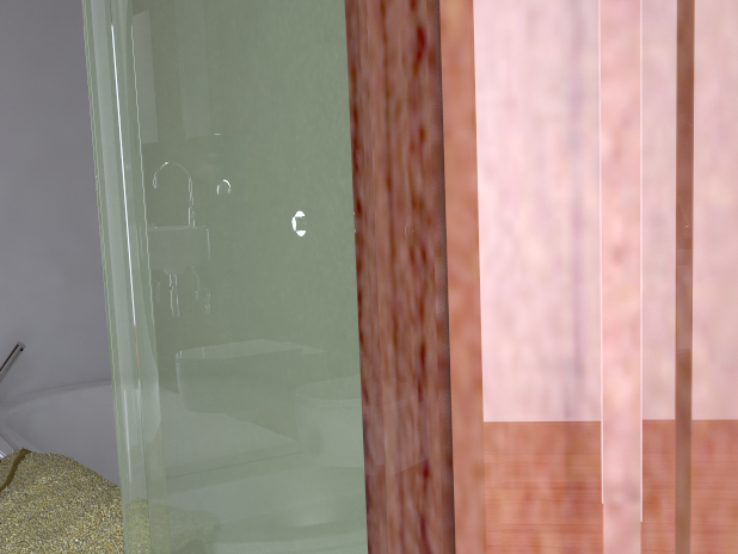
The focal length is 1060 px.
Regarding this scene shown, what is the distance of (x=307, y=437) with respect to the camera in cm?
103

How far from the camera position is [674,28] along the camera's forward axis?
499 mm

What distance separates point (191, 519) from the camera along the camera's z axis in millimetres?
1309

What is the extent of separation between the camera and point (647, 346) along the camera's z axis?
0.52 metres

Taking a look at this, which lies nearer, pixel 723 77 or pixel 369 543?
pixel 723 77

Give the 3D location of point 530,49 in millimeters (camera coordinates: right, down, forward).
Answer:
(79, -111, 528)

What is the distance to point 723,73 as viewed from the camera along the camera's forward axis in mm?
486

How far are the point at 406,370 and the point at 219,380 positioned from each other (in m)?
0.59

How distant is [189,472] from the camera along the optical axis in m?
1.30

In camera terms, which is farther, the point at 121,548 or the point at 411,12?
the point at 121,548

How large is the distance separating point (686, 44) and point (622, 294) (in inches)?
4.7

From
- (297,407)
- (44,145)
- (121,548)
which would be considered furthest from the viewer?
(44,145)

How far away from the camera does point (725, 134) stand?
487 millimetres

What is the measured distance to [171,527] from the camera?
4.50 ft

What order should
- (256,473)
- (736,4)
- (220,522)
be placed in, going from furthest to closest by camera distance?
(220,522)
(256,473)
(736,4)

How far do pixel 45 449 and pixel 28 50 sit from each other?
115 centimetres

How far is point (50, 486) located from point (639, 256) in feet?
5.57

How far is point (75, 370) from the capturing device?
10.5ft

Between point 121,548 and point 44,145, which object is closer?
point 121,548

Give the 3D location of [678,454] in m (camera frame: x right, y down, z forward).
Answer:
(0.15, 0.09, 0.52)

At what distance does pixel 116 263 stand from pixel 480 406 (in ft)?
3.07

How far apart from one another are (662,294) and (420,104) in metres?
0.18

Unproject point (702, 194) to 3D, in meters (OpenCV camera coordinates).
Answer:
(0.15, -0.04, 0.50)
